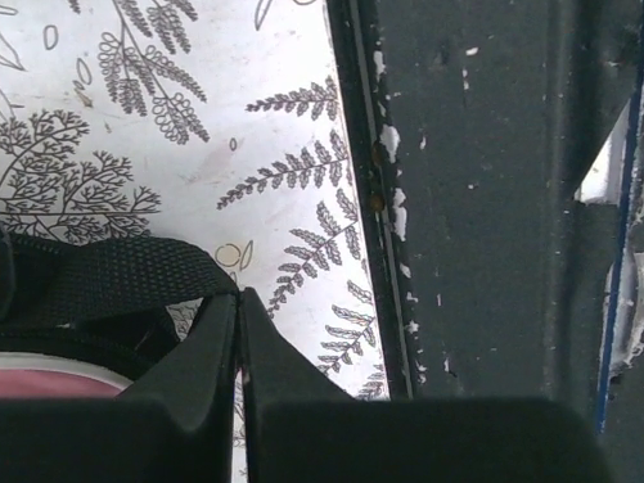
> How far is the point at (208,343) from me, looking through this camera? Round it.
10 cm
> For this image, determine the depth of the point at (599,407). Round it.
21 cm
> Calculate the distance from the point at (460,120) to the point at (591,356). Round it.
10 cm
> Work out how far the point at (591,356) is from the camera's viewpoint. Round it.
19 cm
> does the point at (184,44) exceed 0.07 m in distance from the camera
Yes
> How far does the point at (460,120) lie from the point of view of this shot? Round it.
14 cm
